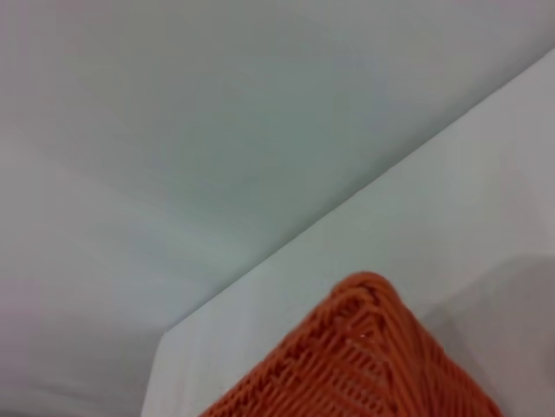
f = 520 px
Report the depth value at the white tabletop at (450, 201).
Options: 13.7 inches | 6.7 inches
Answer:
13.7 inches
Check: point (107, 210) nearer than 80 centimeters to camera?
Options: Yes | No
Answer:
Yes
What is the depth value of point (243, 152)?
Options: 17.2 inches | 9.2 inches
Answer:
17.2 inches
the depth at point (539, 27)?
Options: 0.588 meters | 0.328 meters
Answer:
0.328 meters
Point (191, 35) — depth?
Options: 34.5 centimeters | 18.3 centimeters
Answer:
34.5 centimeters
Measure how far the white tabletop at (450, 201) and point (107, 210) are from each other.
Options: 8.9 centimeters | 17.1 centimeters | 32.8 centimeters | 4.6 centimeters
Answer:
32.8 centimeters
